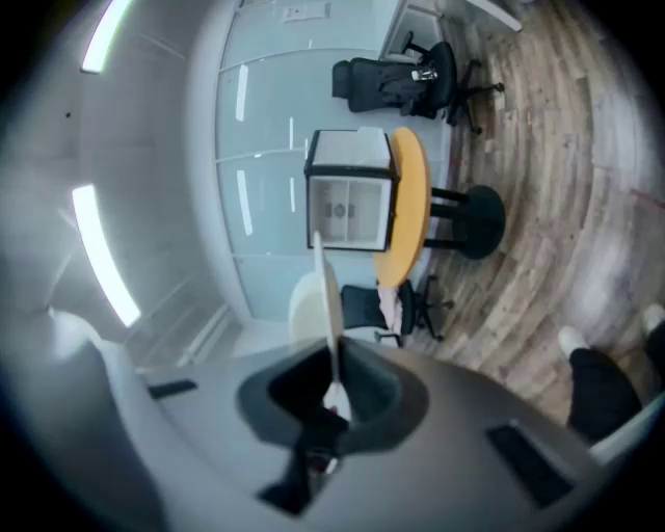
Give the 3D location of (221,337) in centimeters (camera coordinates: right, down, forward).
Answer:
(-173.3, 115.7, 196.9)

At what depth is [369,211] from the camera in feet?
3.115

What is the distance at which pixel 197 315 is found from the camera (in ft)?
6.199

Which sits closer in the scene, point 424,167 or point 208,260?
point 424,167

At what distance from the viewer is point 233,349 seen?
1944 millimetres

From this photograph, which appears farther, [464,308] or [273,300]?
[273,300]

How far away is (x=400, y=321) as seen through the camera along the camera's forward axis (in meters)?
1.302

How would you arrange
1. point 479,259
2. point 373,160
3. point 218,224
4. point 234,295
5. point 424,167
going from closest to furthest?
point 424,167, point 373,160, point 479,259, point 218,224, point 234,295

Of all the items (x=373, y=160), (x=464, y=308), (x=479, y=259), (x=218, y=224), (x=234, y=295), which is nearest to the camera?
(x=373, y=160)

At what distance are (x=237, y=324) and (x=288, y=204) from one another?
7.138 feet

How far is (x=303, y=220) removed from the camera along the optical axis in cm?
147.0

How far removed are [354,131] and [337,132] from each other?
0.340ft

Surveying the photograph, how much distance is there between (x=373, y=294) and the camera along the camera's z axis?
1659mm

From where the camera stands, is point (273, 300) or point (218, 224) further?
point (273, 300)

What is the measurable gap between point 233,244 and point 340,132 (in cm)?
160.5

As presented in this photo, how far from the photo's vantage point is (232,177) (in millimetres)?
1305

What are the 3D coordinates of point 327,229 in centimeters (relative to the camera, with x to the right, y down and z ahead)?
(-4.5, -21.7, 101.8)

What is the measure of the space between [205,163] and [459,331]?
9.468 feet

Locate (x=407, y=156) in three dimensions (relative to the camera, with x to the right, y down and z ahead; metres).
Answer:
(0.323, -0.468, 0.581)

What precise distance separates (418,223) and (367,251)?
0.359 m

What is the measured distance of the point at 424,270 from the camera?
159.9 cm

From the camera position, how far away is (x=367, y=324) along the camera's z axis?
1.592m

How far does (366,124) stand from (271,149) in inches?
33.69
